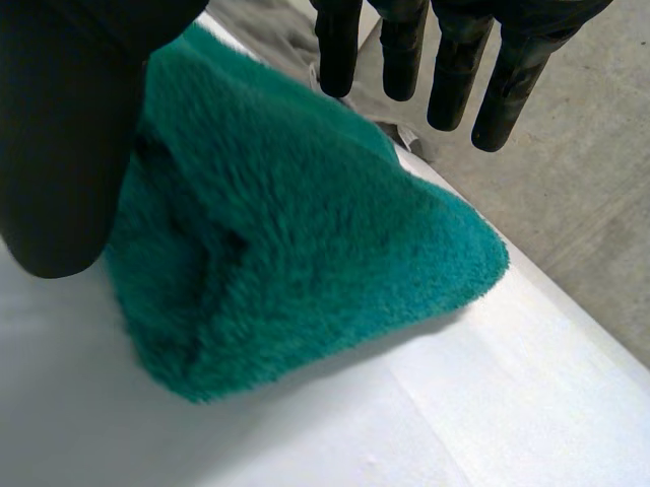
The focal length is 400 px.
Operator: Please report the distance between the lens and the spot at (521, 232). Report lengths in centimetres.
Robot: 64.4 cm
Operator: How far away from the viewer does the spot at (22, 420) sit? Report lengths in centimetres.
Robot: 8.6 cm
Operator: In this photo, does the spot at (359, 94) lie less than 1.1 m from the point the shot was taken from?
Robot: yes
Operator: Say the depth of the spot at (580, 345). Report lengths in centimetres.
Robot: 38.8 cm
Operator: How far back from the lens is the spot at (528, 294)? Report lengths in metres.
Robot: 0.410 m
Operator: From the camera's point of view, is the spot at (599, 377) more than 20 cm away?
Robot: yes
